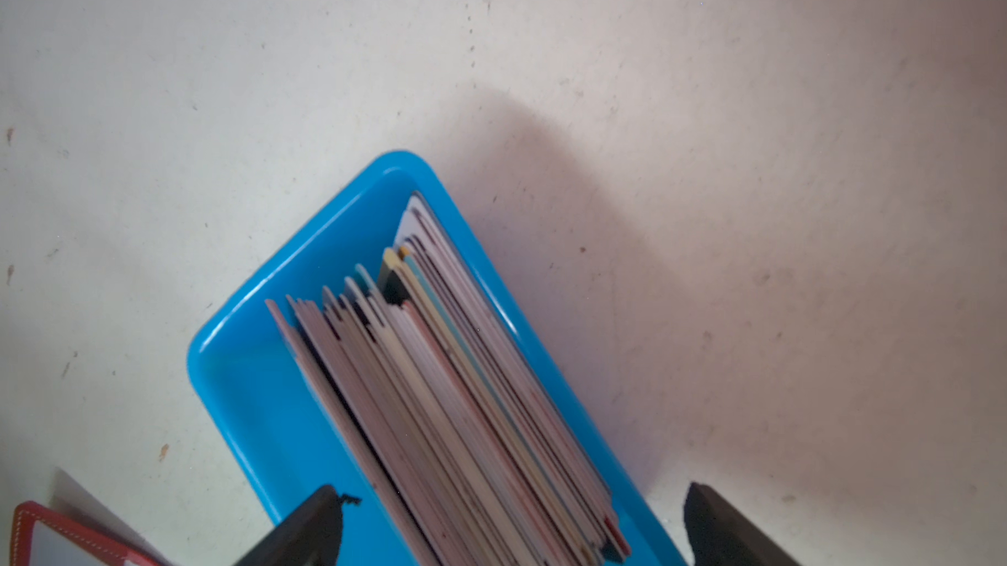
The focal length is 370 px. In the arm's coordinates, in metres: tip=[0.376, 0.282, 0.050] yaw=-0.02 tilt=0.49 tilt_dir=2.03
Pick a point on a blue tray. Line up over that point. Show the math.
Blue tray: at (244, 373)
Where the gripper would land: (503, 507)
Offset right in the picture: about -0.084 m
Offset up in the picture: about 0.027 m
Picture right, in the arm's axes = (cos(yaw), sin(yaw)) = (cos(-0.02), sin(-0.02)) = (1.000, -0.020)
Picture up, in the arm's axes = (-sin(yaw), cos(yaw)) = (0.020, 1.000)
Move = offset right * picture right + offset up * picture up = -0.084 * (1.000, -0.020) + 0.027 * (0.020, 1.000) = (-0.083, 0.029) m
Goal = tip + move = (0.376, 0.282) + (-0.083, 0.029) = (0.293, 0.311) m
Length of the move = sqrt((-0.083)^2 + 0.029^2) = 0.088 m
Lined up to begin with (within 0.02 m)? 0.088 >= 0.02, so no
